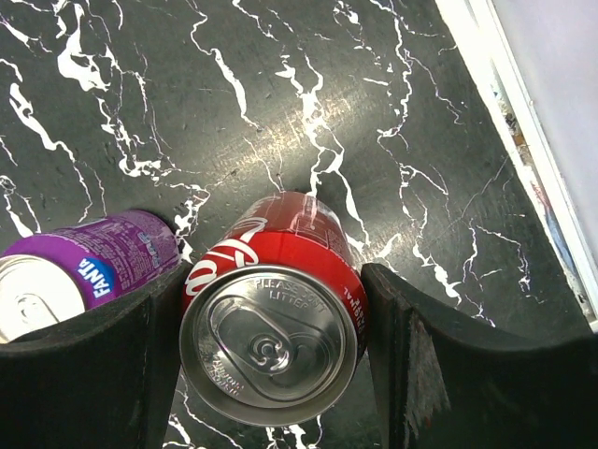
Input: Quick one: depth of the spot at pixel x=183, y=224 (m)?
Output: 0.278 m
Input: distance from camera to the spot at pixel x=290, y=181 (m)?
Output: 0.270 m
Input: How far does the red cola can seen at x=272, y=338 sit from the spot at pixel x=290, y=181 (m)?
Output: 0.175 m
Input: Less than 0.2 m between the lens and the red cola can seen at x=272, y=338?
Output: yes
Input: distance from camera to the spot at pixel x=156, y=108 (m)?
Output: 0.263 m
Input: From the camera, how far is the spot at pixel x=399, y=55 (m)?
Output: 0.252 m
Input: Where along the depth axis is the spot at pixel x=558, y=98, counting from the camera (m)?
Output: 0.254 m
